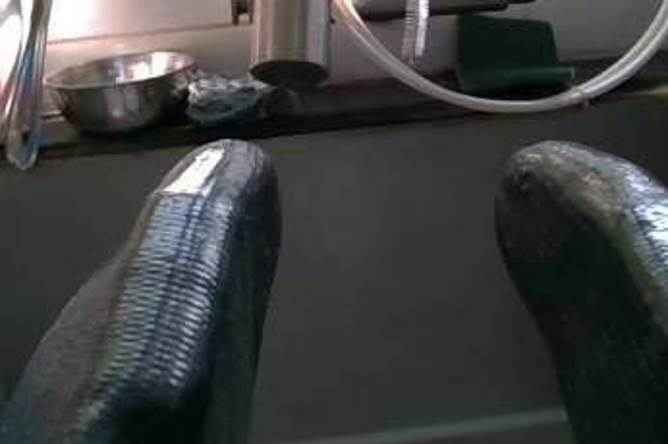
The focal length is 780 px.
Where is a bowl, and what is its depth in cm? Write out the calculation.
Pixel: (114, 93)
Endpoints: (58, 104), (187, 83)
Span in pixels = √((187 − 58)² + (104 − 83)²) = 131 px
Real span ≈ 6.9 cm
Depth = focal length × real span / span in pixels = 780 × 6.9 / 131 = 41.1 cm
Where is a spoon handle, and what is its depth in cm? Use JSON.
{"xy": [27, 74], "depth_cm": 41.0}
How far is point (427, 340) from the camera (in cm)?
46.1
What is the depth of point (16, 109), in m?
0.41
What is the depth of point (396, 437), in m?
0.48
